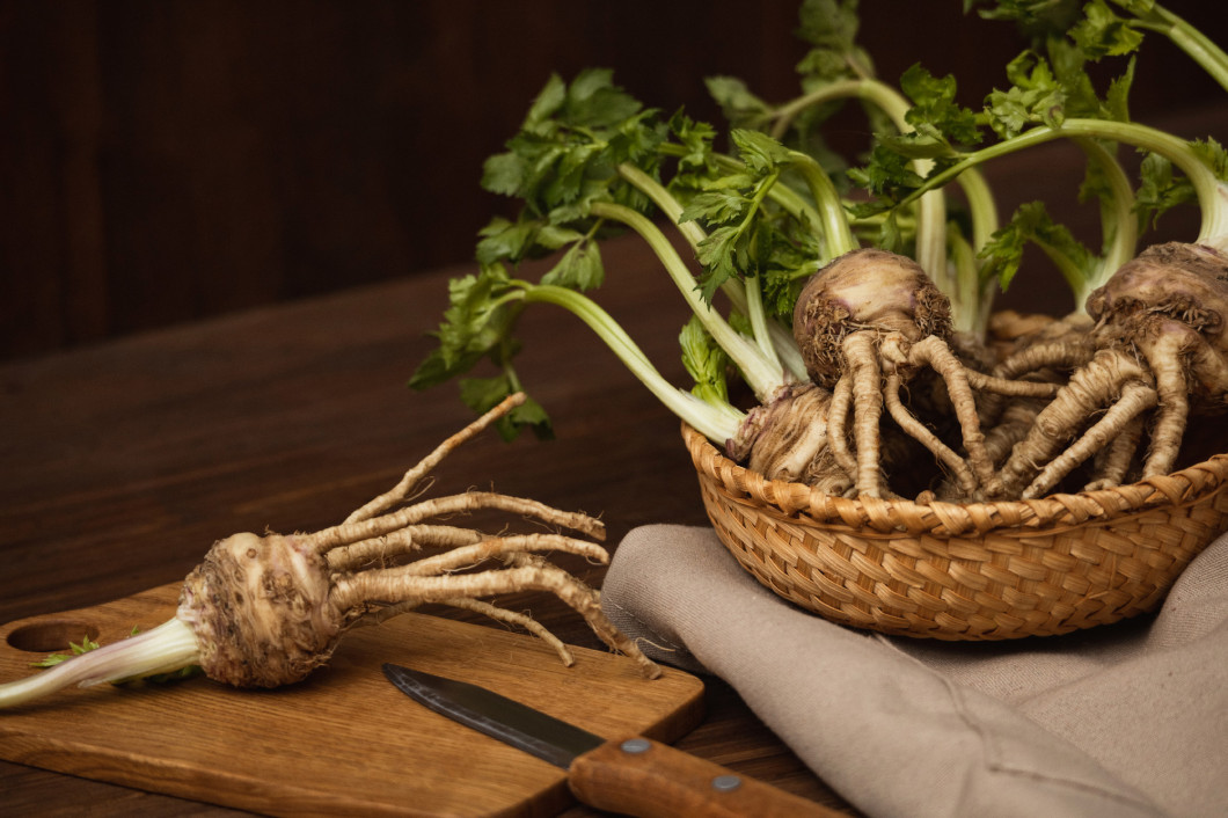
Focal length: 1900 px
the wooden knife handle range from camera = 32.5 inches.
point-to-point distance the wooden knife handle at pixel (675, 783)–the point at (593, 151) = 17.6 inches.
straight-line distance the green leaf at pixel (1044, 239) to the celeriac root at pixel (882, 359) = 7.7 inches.
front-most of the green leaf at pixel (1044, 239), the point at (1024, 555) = The point at (1024, 555).
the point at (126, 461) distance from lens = 51.9 inches.
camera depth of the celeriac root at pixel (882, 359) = 39.0 inches.
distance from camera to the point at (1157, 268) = 38.8 inches.
